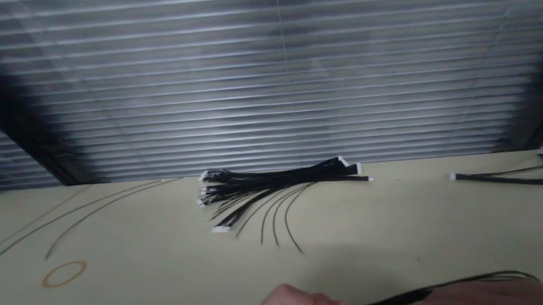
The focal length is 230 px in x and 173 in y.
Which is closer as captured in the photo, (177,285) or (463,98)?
(177,285)

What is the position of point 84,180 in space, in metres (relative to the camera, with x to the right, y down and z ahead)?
(-0.463, 0.100, 0.609)

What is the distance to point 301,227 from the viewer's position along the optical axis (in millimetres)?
312

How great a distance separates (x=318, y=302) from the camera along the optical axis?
11.7cm

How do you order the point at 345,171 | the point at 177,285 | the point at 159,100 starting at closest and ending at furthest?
the point at 177,285 → the point at 345,171 → the point at 159,100

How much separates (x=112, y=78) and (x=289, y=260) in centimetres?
53.0

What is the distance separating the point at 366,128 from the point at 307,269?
40.7cm

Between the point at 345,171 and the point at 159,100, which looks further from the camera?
the point at 159,100

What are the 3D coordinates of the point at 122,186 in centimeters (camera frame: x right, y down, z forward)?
(-31.9, 10.2, 51.6)

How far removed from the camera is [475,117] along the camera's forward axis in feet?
1.604

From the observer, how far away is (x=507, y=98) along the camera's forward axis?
0.465 metres

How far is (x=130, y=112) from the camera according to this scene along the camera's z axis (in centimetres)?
53.0

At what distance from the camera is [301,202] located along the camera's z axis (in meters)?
0.371

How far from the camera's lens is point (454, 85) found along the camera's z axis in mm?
451

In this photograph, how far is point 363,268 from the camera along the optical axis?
8.95 inches

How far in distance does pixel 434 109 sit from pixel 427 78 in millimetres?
91

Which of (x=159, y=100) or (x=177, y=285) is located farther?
(x=159, y=100)

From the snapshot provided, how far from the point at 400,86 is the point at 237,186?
16.40 inches

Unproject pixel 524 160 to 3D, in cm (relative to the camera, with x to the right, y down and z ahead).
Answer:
(51.6, 2.0, 40.9)

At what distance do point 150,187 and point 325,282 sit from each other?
1.408 ft

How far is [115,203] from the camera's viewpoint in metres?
0.440

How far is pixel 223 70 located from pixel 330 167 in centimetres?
32.2

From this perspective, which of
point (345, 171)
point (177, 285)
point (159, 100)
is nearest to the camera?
point (177, 285)
